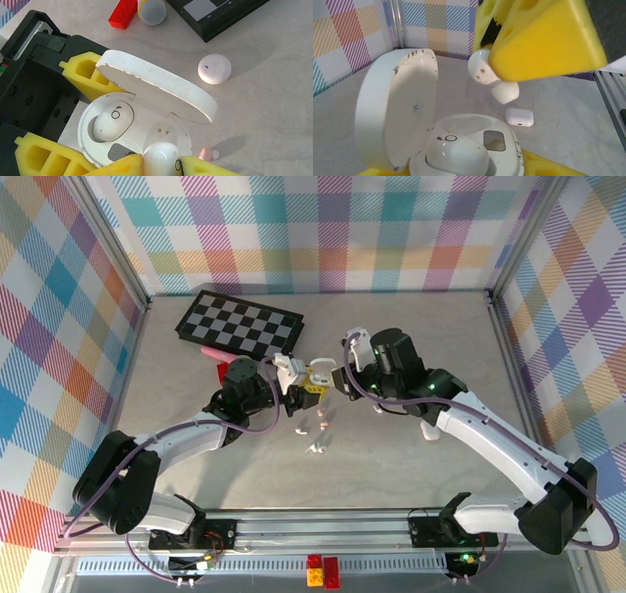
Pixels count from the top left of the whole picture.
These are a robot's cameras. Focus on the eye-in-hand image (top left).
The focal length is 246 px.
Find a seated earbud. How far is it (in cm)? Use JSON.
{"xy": [113, 120], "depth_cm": 12.0}
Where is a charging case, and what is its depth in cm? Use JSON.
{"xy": [149, 98], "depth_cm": 11.9}
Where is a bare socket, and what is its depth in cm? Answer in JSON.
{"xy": [162, 131], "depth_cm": 12.1}
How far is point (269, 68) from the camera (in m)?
0.36
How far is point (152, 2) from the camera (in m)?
0.42
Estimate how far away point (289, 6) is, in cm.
40.0
